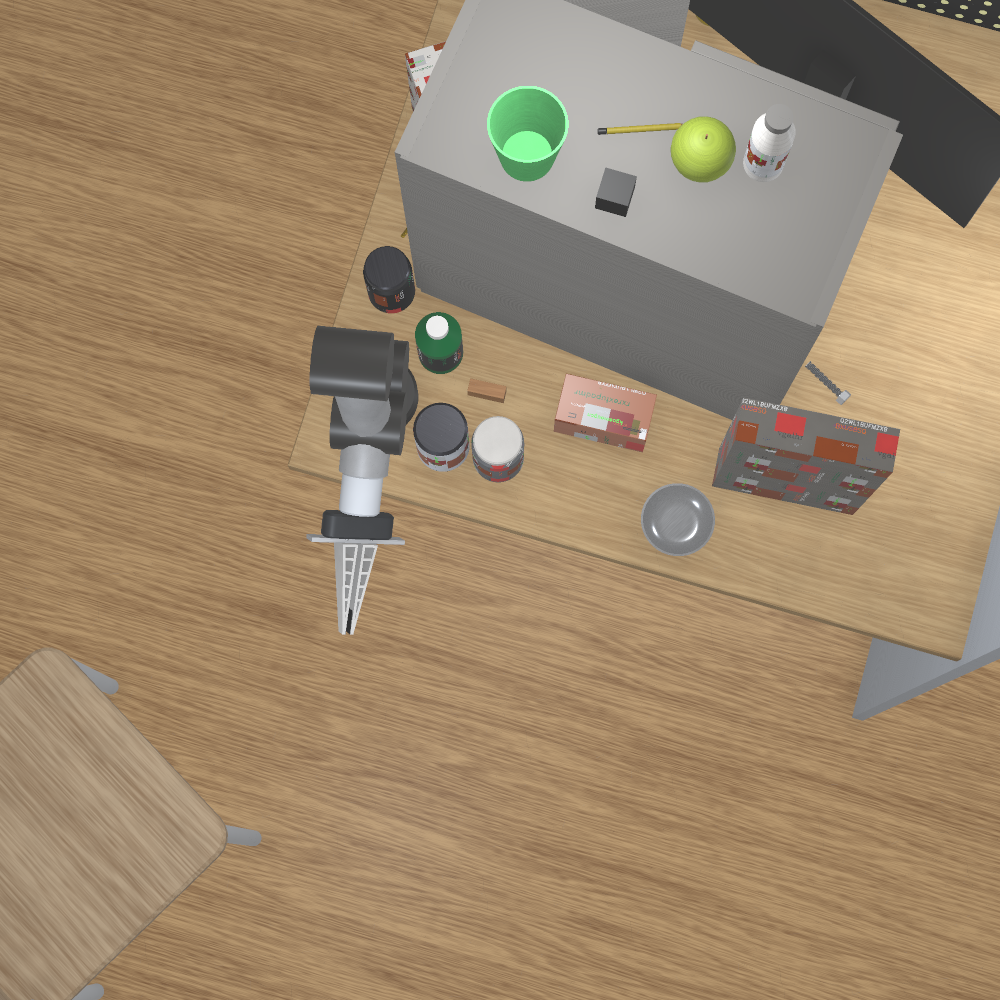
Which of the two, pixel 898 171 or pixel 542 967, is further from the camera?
pixel 542 967

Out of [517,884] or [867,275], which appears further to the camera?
[517,884]

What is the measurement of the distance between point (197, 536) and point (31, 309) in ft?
1.787

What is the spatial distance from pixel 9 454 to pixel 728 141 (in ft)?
6.091

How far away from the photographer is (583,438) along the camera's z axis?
8.843ft

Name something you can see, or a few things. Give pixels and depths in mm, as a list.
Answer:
- box (804, 456): 2406 mm
- block (487, 390): 2685 mm

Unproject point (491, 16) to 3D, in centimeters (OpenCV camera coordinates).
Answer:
(-1.0, -57.0, 226.4)

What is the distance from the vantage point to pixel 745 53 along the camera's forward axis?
2690 mm

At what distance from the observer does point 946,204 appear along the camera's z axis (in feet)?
8.596

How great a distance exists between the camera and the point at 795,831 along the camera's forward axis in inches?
135.07

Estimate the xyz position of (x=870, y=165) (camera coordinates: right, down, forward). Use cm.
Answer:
(42.9, -38.7, 222.5)

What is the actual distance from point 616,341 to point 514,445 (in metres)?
0.195

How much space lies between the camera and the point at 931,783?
3.446 m

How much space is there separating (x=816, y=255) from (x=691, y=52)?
0.936 ft

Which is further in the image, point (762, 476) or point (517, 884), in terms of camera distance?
point (517, 884)

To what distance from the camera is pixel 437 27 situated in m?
2.818

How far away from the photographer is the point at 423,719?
11.397 ft

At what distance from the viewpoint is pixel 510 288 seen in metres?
2.543
